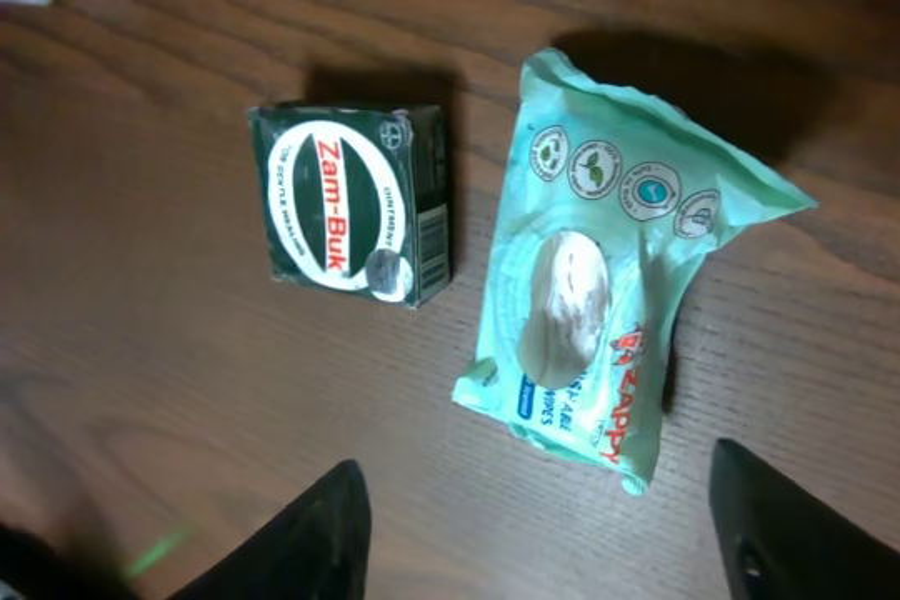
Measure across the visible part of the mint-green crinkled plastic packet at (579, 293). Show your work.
Real size ≈ 10.0 cm
Edges: (508, 423), (680, 112)
Apparent size = √((680 − 508)² + (423 − 112)²) = 355 px
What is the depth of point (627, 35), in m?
0.149
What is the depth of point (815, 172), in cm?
14.3
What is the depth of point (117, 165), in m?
0.244
